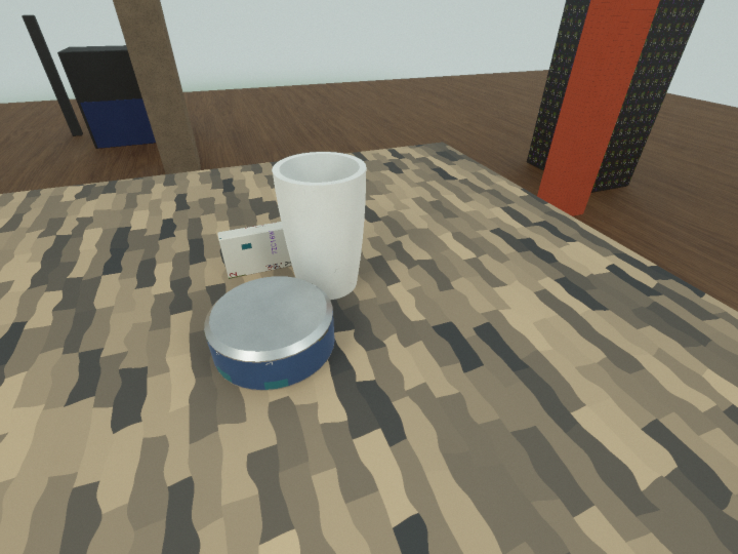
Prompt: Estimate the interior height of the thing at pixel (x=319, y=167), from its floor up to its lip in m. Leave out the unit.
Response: 0.101

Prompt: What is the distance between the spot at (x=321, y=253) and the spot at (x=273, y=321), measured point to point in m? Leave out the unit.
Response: 0.067

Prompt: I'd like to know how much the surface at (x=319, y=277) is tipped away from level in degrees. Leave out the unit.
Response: 83

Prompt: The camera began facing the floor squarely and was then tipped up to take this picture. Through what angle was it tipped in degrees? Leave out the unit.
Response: 54

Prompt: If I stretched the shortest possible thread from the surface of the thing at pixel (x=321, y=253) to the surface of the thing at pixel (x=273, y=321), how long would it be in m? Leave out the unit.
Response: 0.013

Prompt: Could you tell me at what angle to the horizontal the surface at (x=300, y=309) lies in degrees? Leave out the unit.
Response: 0

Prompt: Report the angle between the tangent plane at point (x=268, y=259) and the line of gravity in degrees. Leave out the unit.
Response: 0

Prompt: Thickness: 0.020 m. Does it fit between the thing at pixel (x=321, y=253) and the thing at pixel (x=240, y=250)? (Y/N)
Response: N.

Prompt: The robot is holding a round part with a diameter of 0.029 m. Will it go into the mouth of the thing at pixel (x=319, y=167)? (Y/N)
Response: Y.

